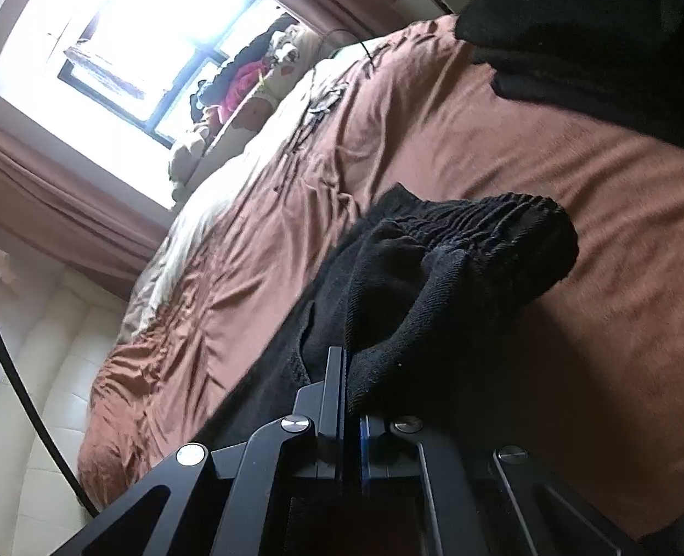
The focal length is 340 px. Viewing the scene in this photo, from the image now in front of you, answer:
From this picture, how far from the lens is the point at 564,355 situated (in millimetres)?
145

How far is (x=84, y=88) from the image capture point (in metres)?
1.80

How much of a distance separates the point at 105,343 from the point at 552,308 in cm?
176.0

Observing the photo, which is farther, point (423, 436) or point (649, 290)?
point (649, 290)

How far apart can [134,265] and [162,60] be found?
1573 millimetres

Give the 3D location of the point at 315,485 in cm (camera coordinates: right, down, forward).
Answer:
(-0.6, 4.8, 7.1)

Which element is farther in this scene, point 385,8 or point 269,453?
point 385,8

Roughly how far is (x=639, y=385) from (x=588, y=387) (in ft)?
0.09

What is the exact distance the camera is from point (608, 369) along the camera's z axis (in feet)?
0.41

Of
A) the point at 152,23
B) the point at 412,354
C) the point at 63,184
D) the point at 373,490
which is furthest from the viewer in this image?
the point at 152,23

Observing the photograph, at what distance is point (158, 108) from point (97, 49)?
76.5 cm

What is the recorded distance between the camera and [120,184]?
1359 mm

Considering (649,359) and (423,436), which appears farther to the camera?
(649,359)

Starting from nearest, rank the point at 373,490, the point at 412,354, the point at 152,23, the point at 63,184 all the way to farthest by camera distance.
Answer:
the point at 373,490 < the point at 412,354 < the point at 63,184 < the point at 152,23

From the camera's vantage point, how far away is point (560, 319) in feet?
0.51

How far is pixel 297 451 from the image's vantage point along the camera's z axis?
7.9cm

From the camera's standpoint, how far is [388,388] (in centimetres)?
9.7

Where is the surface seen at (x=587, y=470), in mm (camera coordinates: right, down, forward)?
(107, 85, 110)

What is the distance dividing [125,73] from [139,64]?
118mm

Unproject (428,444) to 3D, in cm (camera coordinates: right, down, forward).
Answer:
(2.0, 3.9, 7.4)

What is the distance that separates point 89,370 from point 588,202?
1668 millimetres

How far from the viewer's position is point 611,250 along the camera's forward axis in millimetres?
145

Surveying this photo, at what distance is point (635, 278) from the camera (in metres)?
0.13
